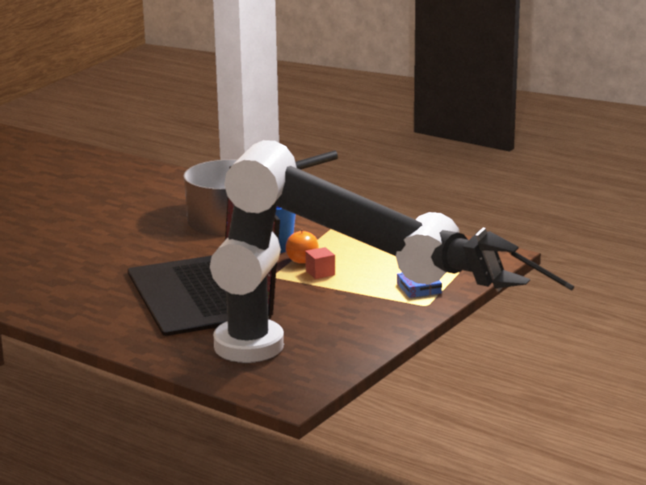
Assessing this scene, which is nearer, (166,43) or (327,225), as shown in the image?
(327,225)

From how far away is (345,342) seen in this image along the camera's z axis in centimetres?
276.8

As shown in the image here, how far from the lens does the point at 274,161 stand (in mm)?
2565

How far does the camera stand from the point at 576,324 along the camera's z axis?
4.26m

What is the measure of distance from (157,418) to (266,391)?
124.9 centimetres

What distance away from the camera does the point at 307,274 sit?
306.7 cm

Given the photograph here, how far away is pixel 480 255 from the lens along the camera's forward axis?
2565 millimetres

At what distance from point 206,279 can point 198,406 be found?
0.90 meters

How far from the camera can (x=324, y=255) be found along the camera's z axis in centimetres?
304.1

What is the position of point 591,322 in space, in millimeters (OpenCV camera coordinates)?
(803, 240, 4268)

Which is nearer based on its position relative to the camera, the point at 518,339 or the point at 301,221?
the point at 301,221

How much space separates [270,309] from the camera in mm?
2859

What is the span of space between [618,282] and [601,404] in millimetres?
807

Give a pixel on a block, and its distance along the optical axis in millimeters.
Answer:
(320, 263), 3033 millimeters

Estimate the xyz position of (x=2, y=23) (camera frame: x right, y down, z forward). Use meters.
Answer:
(-1.413, -0.964, 6.297)

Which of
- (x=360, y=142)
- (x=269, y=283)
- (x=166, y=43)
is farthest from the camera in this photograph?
(x=166, y=43)

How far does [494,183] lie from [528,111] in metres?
0.91

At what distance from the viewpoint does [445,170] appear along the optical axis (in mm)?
5510
